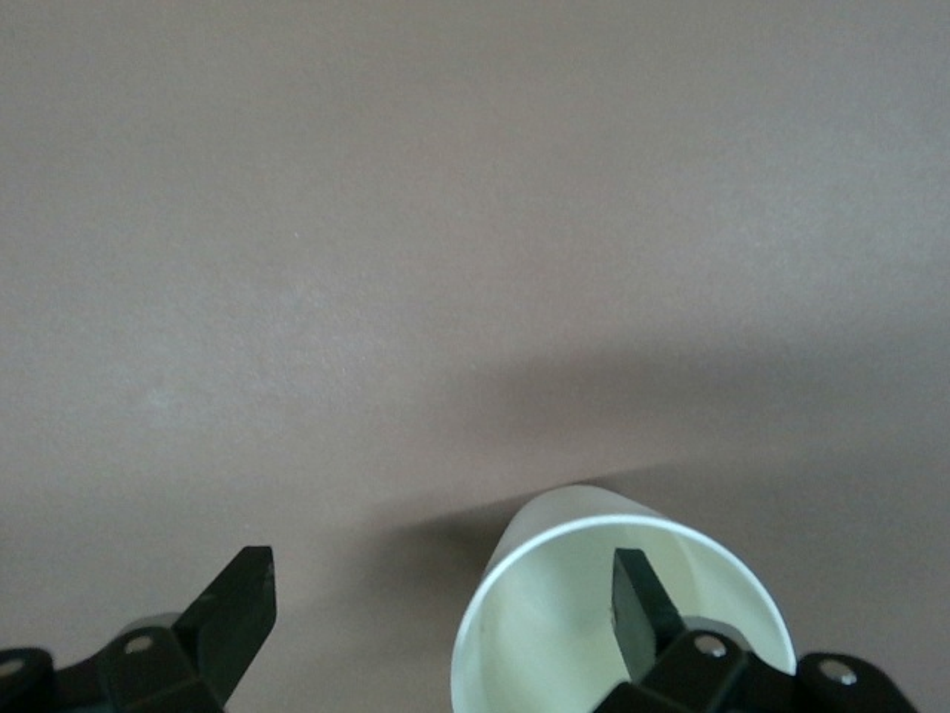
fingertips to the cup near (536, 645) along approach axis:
3.3 cm
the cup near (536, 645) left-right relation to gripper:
right
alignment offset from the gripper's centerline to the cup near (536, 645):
3.0 cm to the right; 4.0 cm down
